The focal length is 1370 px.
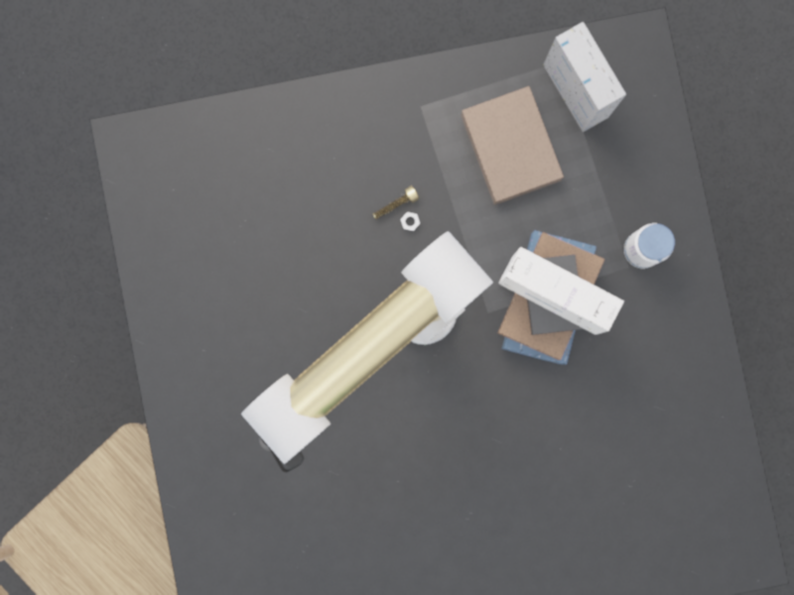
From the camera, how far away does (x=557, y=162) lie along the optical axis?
8.667ft

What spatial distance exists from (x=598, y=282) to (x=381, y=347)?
2.342ft

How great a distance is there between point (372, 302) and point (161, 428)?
1.567 ft

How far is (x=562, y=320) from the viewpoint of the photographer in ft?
8.329

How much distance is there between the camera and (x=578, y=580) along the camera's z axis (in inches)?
103.82

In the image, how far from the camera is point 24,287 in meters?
3.501

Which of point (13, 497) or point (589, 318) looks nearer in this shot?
point (589, 318)

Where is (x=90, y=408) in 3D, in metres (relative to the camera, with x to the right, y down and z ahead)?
(-0.779, 0.281, 3.480)

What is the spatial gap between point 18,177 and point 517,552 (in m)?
1.696

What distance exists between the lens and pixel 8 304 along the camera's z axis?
3498 mm

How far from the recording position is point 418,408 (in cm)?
265.9

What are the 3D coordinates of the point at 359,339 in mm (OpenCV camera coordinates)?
(-57, 65, 2112)

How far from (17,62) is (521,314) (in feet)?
5.517

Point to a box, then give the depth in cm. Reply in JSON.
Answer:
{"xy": [561, 292], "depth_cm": 238.3}

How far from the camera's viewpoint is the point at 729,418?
2.658 metres

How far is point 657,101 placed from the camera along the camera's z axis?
8.858ft

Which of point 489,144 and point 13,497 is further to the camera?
point 13,497

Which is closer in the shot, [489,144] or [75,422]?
[489,144]
